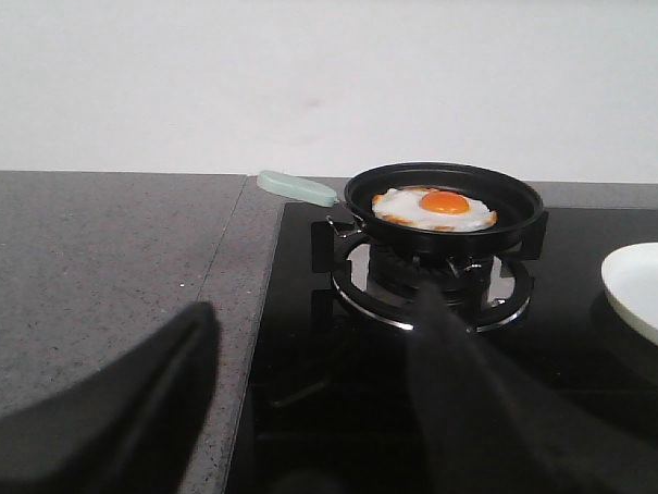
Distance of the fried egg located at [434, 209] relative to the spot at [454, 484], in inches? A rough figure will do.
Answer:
Approximately 15 inches.
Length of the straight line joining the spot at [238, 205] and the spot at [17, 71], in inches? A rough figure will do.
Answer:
Approximately 13 inches.
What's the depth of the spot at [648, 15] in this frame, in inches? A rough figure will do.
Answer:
Approximately 25 inches.
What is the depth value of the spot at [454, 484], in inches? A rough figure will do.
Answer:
Approximately 4 inches.
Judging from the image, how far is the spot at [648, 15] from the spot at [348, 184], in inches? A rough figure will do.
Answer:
Approximately 18 inches.
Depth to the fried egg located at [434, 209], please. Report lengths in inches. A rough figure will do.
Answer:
Approximately 18 inches.
